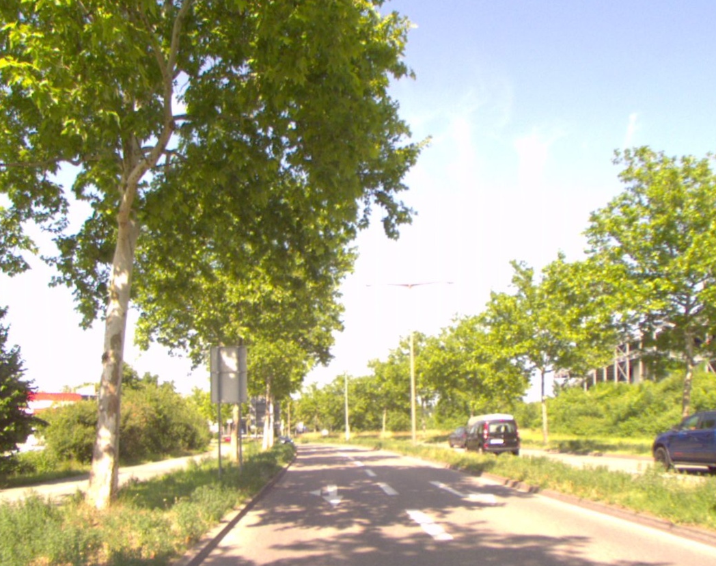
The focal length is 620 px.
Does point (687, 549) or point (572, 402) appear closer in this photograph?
point (687, 549)

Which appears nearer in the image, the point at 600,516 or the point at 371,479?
the point at 600,516

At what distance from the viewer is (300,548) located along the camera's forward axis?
7.92 metres

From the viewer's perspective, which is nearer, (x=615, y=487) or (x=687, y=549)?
(x=687, y=549)

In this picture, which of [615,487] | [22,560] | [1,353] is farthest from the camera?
[1,353]

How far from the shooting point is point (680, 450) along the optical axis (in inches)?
701

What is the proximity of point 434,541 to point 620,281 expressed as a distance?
20.2 meters

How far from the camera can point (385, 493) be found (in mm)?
14602

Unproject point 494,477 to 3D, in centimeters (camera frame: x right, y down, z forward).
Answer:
(378, 531, 1665)

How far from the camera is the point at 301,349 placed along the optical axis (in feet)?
139

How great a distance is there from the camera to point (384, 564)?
6.92 m

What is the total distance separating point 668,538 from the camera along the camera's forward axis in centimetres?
796

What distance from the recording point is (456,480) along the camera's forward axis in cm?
1758

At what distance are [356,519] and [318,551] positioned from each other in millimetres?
2960

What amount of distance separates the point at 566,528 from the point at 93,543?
698 centimetres

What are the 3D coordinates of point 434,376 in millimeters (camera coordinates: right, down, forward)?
(6893, 8508, 56572)

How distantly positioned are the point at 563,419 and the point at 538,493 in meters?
65.4

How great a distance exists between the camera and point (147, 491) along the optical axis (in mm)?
15691

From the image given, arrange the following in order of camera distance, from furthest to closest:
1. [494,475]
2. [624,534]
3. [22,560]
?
[494,475] → [624,534] → [22,560]

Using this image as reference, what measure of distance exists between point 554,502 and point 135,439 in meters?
26.1

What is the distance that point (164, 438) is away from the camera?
4028cm

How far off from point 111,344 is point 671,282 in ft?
73.0

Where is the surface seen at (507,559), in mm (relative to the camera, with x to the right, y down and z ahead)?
(1836, 3330, 7142)
